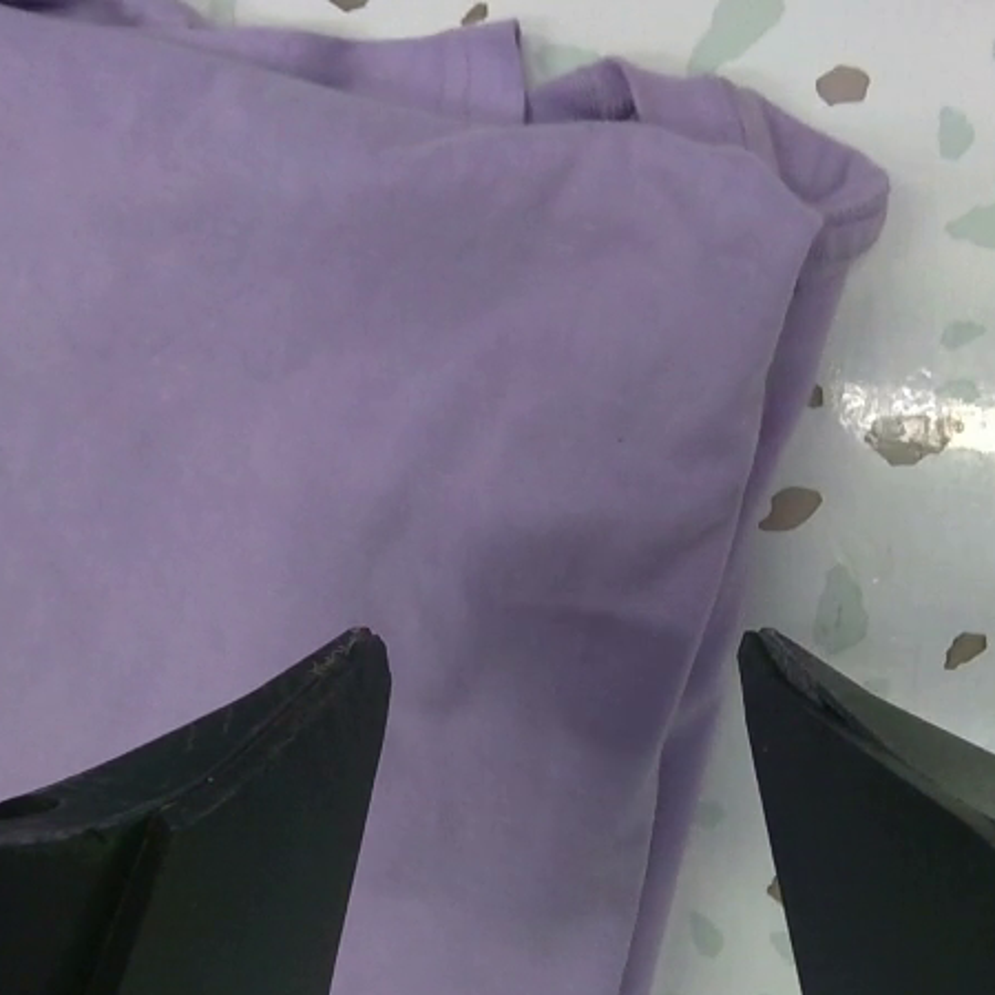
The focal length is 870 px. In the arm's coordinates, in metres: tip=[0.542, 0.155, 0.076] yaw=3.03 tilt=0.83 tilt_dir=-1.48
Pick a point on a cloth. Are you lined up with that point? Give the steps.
Cloth: at (264, 341)
Spot straight below the gripper: (586, 626)
Offset right in the picture: about -0.071 m
Offset up in the picture: about 0.057 m
Picture right, in the arm's axes = (cos(yaw), sin(yaw)) = (cos(3.03), sin(3.03)) = (-0.994, 0.111)
Picture up, in the arm's axes = (-sin(yaw), cos(yaw)) = (-0.111, -0.994)
Move = offset right * picture right + offset up * picture up = -0.071 * (-0.994, 0.111) + 0.057 * (-0.111, -0.994) = (0.064, -0.065) m
Goal = tip + move = (0.542, 0.155) + (0.064, -0.065) = (0.606, 0.090) m
Distance to move = sqrt(0.064^2 + (-0.065)^2) = 0.091 m
Lined up (within 0.02 m)? 0.091 >= 0.02, so no
